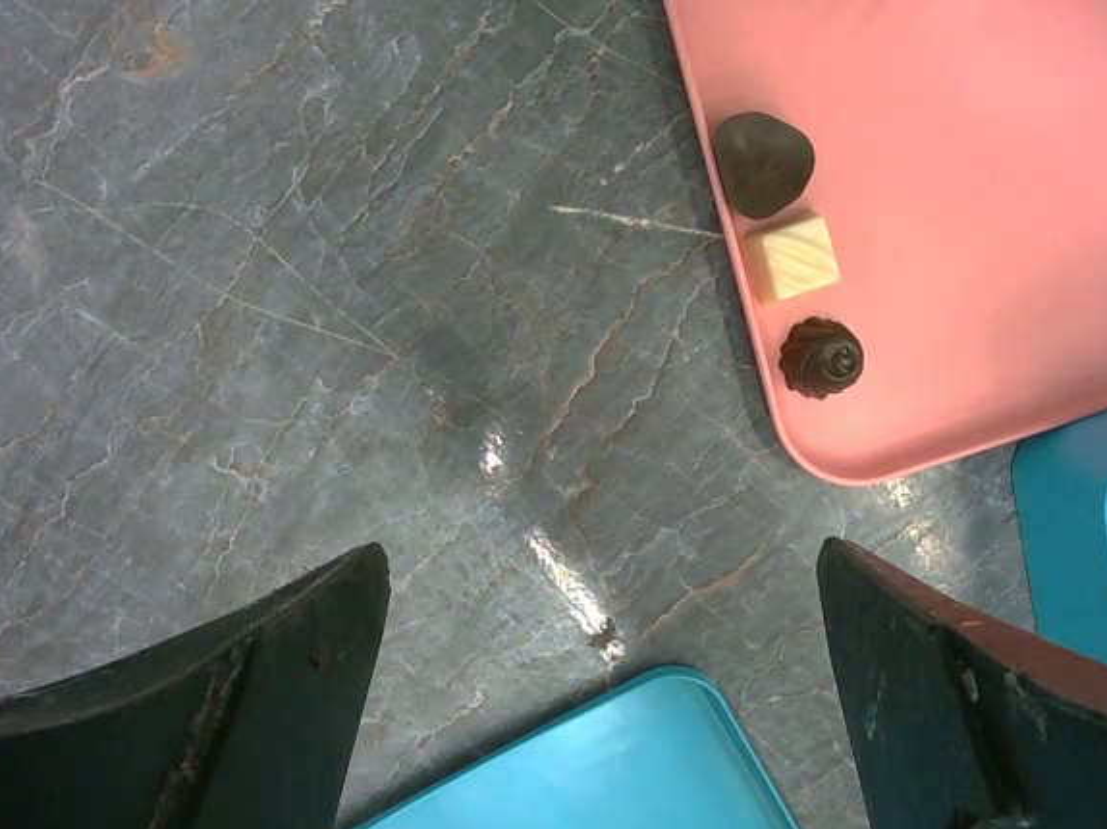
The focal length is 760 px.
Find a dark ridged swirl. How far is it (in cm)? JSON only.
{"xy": [820, 355], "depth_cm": 26.2}
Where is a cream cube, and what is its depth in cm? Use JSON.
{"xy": [795, 255], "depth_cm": 25.5}
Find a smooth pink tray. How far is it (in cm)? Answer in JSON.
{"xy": [1013, 184], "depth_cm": 27.1}
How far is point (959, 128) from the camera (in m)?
0.265
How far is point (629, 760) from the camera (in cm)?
30.5
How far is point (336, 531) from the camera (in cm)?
27.9
